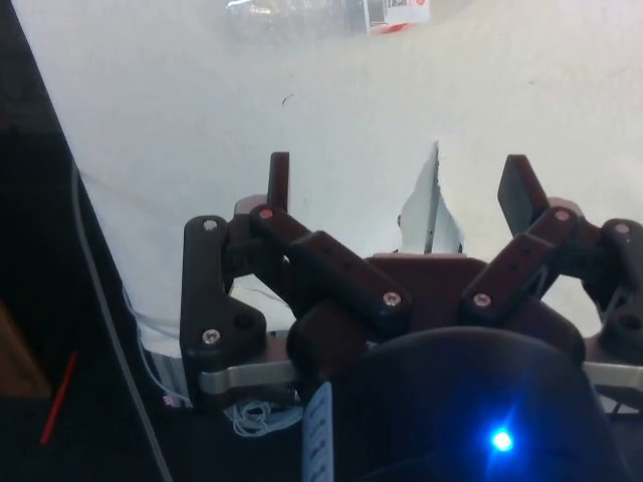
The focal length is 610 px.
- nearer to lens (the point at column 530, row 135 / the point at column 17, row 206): point at column 530, row 135
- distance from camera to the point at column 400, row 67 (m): 0.56
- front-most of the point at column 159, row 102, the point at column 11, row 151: point at column 159, row 102
